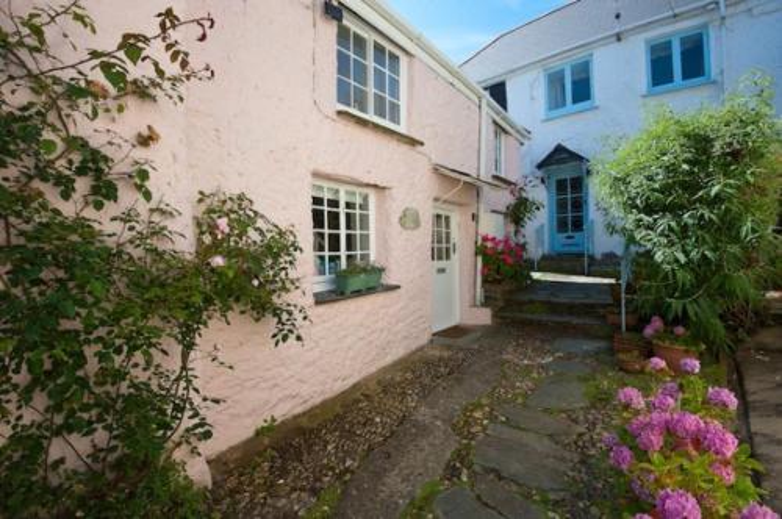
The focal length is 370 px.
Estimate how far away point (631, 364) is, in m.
4.428
